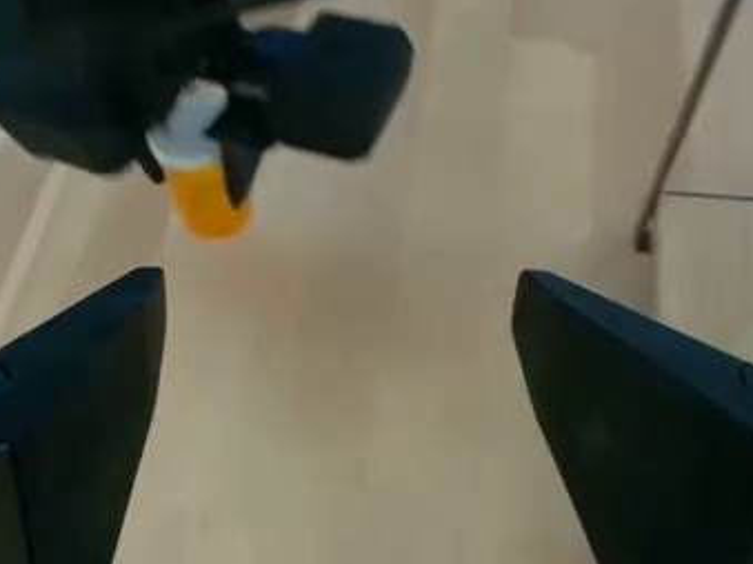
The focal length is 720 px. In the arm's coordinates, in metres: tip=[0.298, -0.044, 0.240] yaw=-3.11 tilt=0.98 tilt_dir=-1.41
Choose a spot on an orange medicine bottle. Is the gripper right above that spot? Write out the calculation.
Orange medicine bottle: pixel (185, 149)
Where the gripper would land: (407, 561)
Error right in the image ≈ -0.075 m
Error up in the image ≈ 0.143 m
Image right, in the arm's axes = (cos(yaw), sin(yaw)) = (cos(-3.11), sin(-3.11)) = (-1.000, -0.032)
Image up, in the arm's axes = (-sin(yaw), cos(yaw)) = (0.032, -1.000)
Move = error right * image right + error up * image up = -0.075 * (-1.000, -0.032) + 0.143 * (0.032, -1.000) = (0.080, -0.141) m
New position = tip + move = (0.298, -0.044) + (0.080, -0.141) = (0.378, -0.185) m
Length of the move = sqrt(0.080^2 + (-0.141)^2) = 0.162 m
Lined up (within 0.02 m)? 0.162 >= 0.02, so no
